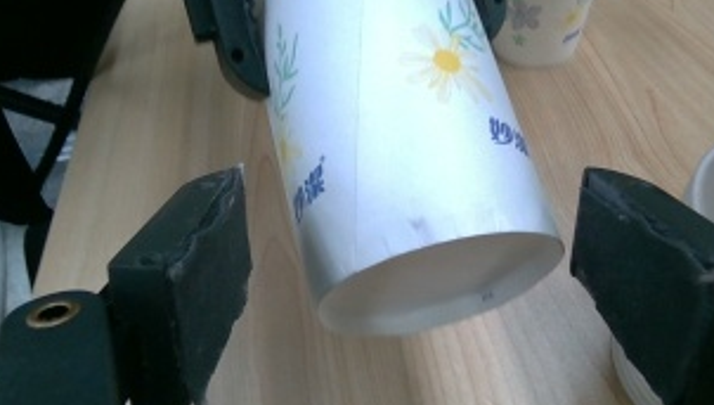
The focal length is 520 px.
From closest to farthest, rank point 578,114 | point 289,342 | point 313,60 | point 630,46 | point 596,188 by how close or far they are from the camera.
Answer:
point 596,188
point 313,60
point 289,342
point 578,114
point 630,46

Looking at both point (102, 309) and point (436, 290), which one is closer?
point (102, 309)

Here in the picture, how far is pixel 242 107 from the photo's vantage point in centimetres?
33.4

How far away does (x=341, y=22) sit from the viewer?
111 millimetres

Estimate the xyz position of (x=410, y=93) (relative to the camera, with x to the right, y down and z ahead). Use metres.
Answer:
(0.011, -0.022, 0.103)

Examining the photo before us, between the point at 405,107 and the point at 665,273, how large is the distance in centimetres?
5.4

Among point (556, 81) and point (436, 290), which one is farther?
point (556, 81)

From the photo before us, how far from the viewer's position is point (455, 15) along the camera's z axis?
115mm

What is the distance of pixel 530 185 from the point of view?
0.104m

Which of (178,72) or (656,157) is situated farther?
(178,72)

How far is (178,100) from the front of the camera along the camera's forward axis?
349 mm

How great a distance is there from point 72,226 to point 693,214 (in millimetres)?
305

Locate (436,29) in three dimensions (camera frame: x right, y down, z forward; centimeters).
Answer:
(1.7, -3.8, 11.0)

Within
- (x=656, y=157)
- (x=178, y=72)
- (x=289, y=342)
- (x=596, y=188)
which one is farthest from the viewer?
(x=178, y=72)

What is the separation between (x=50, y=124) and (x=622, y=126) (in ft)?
4.450

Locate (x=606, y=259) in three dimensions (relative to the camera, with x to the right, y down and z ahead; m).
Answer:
(0.043, 0.010, 0.088)

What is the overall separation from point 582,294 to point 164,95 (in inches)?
11.37

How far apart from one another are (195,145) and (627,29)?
28.7 centimetres

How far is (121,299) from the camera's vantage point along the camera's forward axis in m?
0.067

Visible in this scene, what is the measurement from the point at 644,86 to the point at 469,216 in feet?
0.834

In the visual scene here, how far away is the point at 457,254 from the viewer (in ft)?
0.324

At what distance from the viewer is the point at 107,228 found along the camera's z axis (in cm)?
29.0

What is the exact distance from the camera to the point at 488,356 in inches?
8.34
